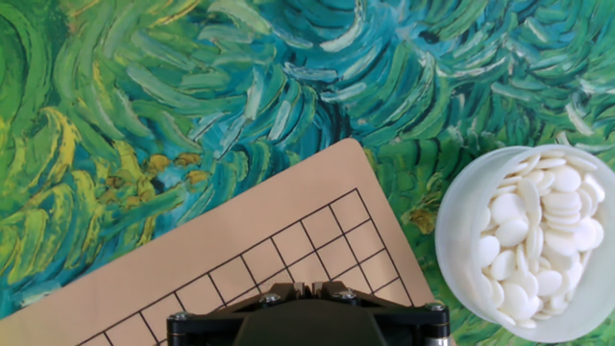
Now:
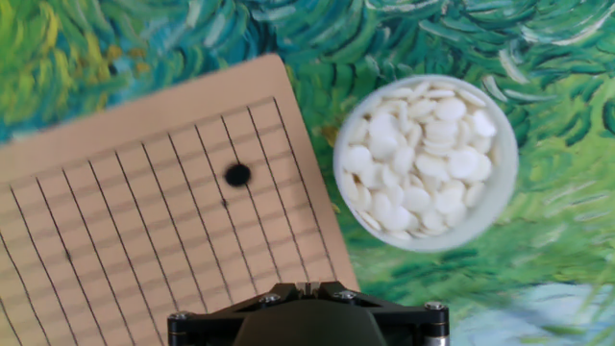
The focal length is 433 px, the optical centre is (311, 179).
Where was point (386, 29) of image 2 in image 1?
[460, 96]
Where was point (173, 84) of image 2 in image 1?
[238, 190]
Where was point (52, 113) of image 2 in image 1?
[79, 258]
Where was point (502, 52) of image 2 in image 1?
[567, 107]
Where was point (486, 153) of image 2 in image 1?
[593, 216]
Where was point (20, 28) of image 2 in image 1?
[20, 146]
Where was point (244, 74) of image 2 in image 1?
[320, 166]
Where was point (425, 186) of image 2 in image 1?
[553, 267]
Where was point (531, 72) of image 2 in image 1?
[594, 123]
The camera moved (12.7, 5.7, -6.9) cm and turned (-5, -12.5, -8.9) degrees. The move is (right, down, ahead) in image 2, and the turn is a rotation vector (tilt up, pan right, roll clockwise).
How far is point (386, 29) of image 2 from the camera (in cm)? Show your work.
Same point in image 1: (460, 96)
Lens distortion: small
Corrected for the turn = (460, 96) rotated by (5, 12.5, 8.9) degrees = (597, 80)
Parallax in x = 597 - 386 = 211 px
Pixels from centre = 597 - 311 = 286 px
Depth = (focal length * move right - pixels from centre * move ahead) / parallax = (433 * 12.7 - 286 * (-6.9)) / 211 = (5499.1 - (-1973.4)) / 211 = 7472.5 / 211 = 35.4 cm
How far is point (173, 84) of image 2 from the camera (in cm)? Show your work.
Same point in image 1: (238, 190)
Lens distortion: small
Corrected for the turn = (238, 190) rotated by (5, 12.5, 8.9) degrees = (335, 148)
Parallax in x = 335 - 173 = 162 px
Pixels from centre = 335 - 311 = 24 px
Depth = (focal length * move right - pixels from centre * move ahead) / parallax = (433 * 12.7 - 24 * (-6.9)) / 162 = (5499.1 - (-165.6)) / 162 = 5664.7 / 162 = 35.0 cm
